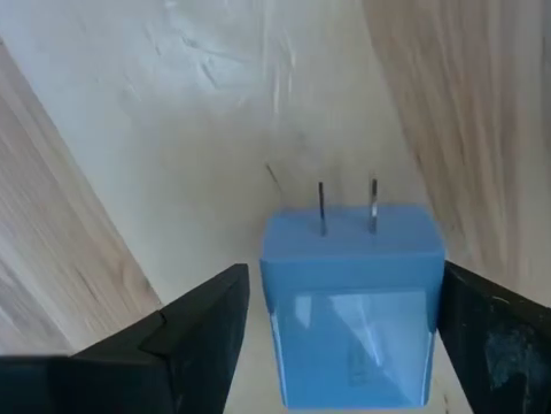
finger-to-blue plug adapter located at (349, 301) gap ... 16 millimetres.
